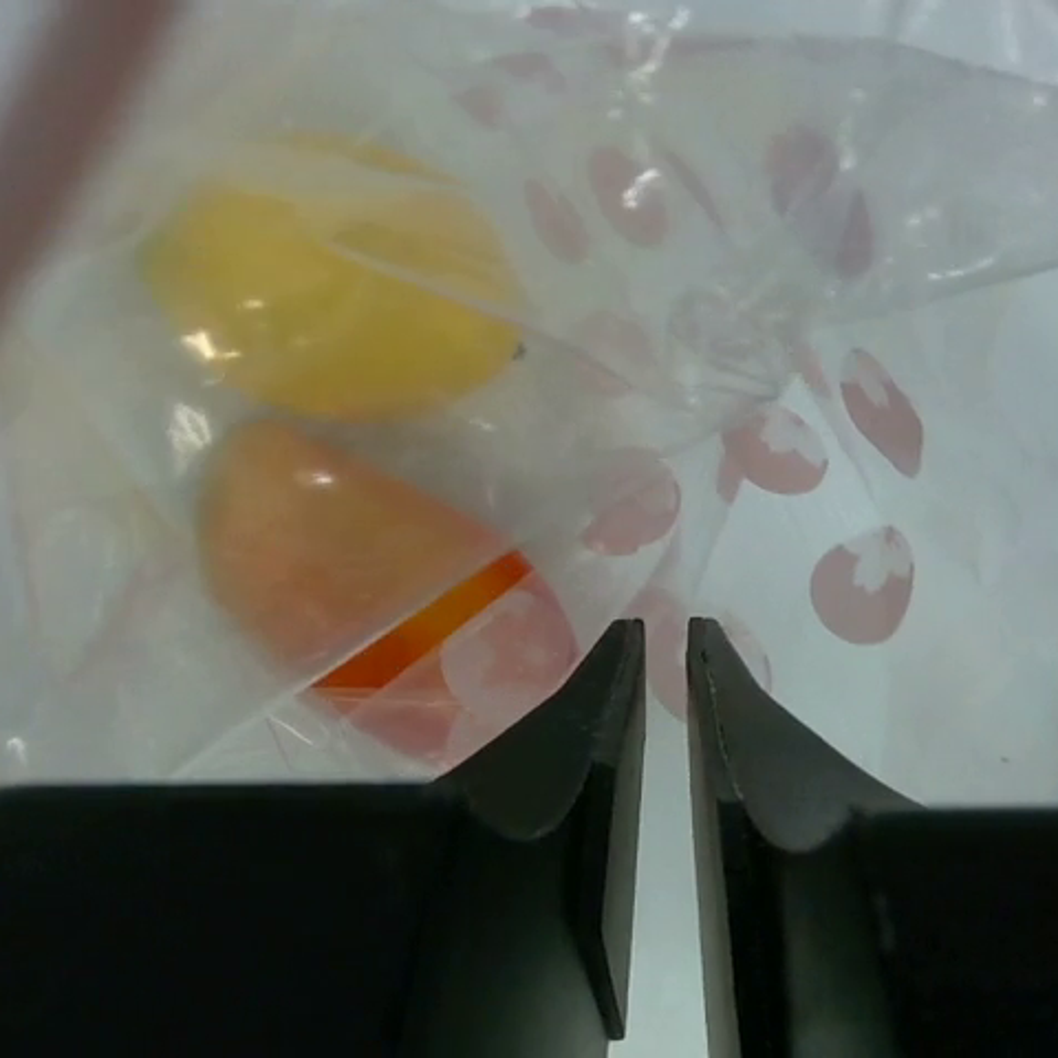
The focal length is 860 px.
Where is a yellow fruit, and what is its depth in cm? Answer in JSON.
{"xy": [285, 274], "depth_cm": 22.1}
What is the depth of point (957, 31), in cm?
33.0
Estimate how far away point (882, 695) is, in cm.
31.2
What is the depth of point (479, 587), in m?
0.238
